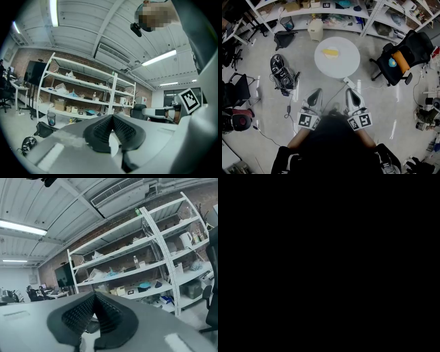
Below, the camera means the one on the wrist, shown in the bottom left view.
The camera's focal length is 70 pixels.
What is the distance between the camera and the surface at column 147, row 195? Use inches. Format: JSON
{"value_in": 53.3}
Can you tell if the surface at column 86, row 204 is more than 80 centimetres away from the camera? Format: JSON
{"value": true}
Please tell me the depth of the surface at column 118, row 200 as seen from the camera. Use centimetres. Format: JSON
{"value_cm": 128.0}
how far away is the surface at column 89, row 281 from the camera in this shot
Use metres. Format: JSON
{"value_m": 1.602}
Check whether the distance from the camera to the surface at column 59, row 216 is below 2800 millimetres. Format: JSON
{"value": true}
